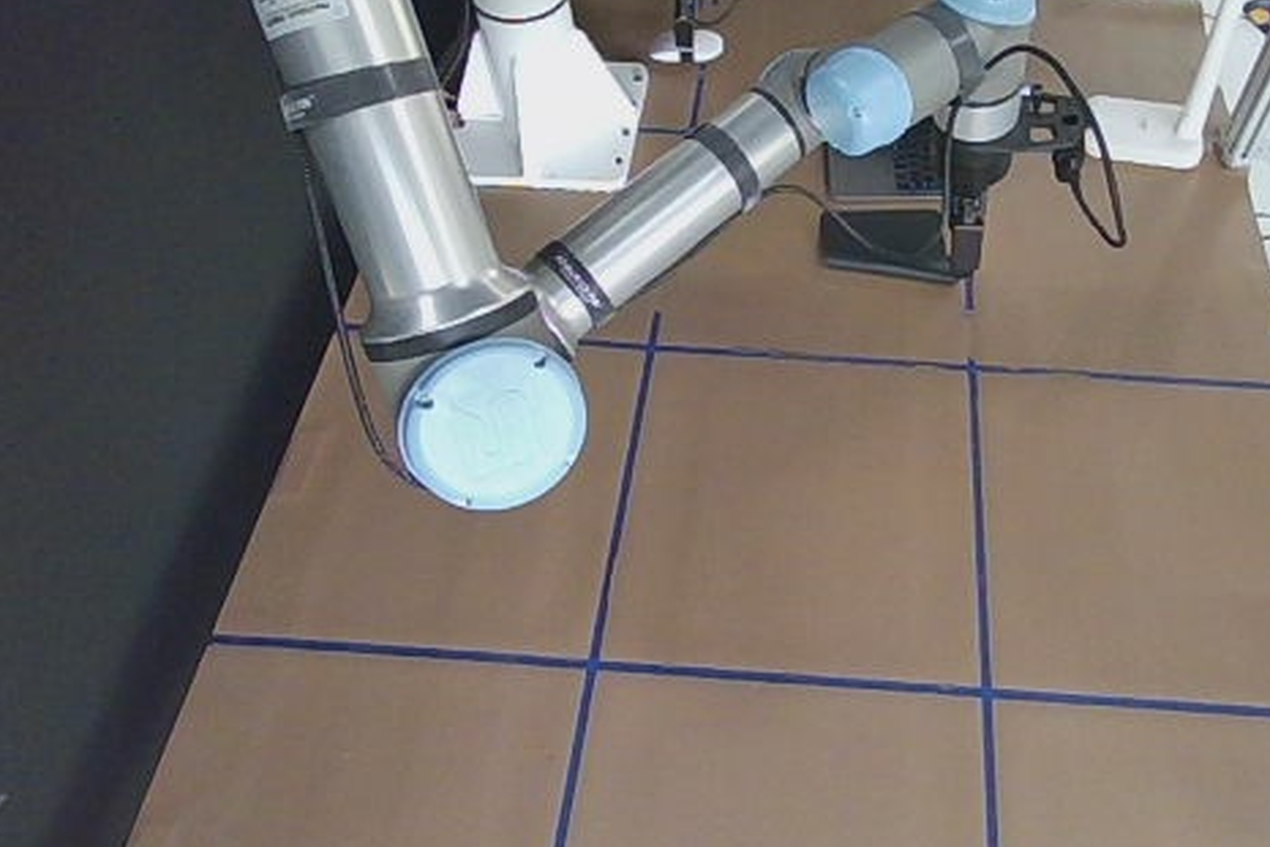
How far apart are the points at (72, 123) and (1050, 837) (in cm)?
109.1
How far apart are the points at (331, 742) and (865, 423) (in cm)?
65.1
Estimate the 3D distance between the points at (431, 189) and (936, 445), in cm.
71.0
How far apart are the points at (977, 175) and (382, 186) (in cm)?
51.9
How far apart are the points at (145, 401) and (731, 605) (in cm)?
64.6
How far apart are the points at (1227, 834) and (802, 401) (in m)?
0.620
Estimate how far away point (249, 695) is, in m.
1.004
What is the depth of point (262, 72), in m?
0.589
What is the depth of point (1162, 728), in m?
0.986
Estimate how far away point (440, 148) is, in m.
0.620
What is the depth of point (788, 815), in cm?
93.9
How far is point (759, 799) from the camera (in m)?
0.951
